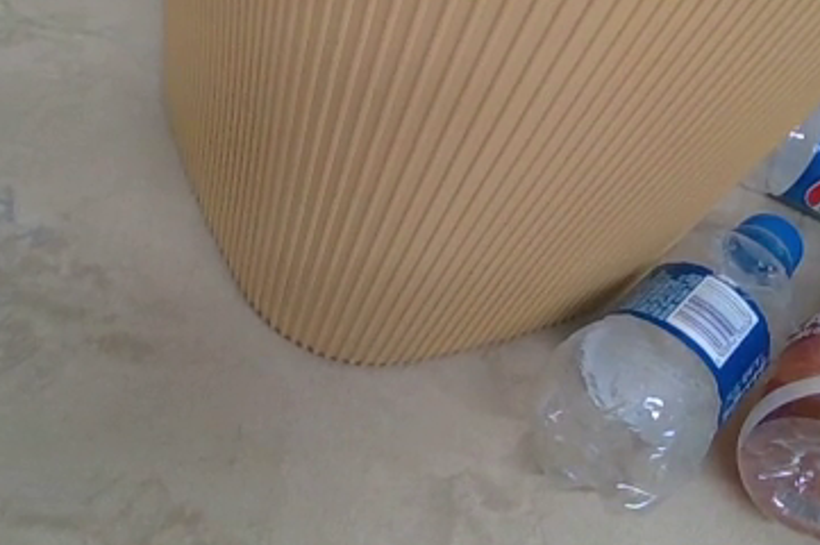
In a left-to-right mirrored copy of this picture, which half holds the blue-labelled bottle at 662,375: right or left?
1: right
2: left
Answer:
2
Turning the image 90 degrees counterclockwise, in which half would the bin at 605,35 land, top or bottom?
1: top
2: bottom
Answer:
1
